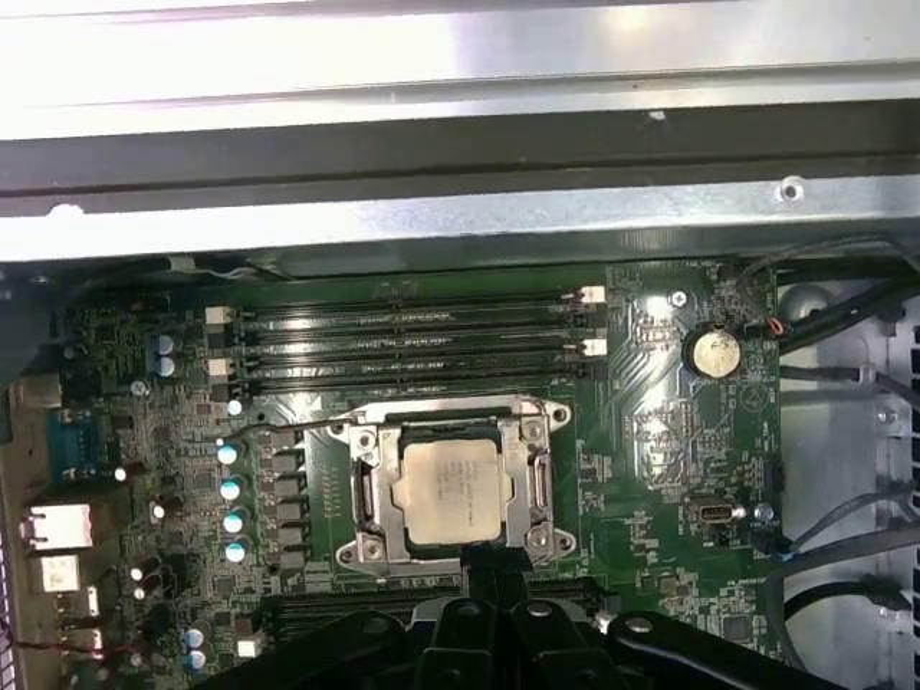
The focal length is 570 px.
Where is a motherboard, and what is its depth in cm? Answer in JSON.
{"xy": [279, 453], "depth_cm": 23.9}
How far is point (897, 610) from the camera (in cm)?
26.2
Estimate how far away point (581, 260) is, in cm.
23.9
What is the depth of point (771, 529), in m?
0.250
